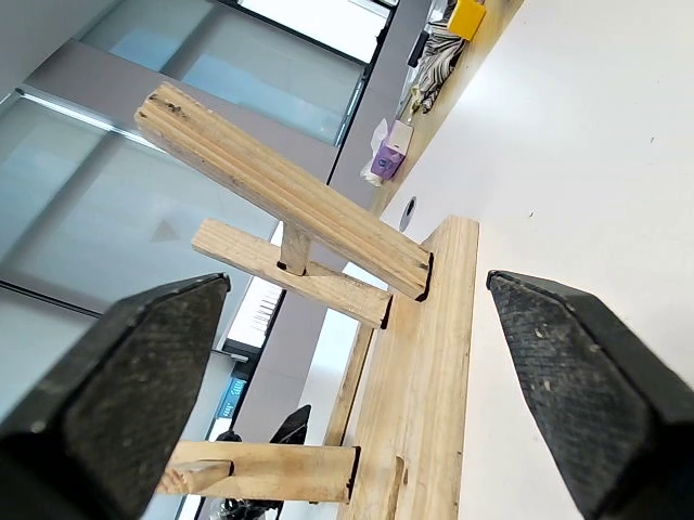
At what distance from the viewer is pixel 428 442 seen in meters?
0.175

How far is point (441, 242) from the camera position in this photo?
0.254 meters

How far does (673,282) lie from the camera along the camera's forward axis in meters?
0.108

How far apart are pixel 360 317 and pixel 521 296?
239mm

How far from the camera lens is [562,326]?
0.217ft

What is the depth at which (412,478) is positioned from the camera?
0.174 meters

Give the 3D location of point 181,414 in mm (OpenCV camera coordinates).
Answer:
(-39, 33, 75)

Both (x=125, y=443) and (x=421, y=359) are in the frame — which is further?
(x=421, y=359)

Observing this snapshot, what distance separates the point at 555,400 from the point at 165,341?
0.083m

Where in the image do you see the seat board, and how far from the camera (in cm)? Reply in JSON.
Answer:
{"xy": [433, 356], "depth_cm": 20.0}

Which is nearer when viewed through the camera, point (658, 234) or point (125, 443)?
point (125, 443)

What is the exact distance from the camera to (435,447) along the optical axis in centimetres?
17.2

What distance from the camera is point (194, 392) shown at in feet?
0.265

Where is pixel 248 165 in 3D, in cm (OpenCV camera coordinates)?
(-6.7, -6.8, 21.1)

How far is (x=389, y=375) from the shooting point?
271 millimetres

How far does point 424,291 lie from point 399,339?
0.188ft

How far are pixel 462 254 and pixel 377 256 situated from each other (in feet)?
0.201

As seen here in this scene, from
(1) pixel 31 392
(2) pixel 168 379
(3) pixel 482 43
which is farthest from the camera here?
(3) pixel 482 43
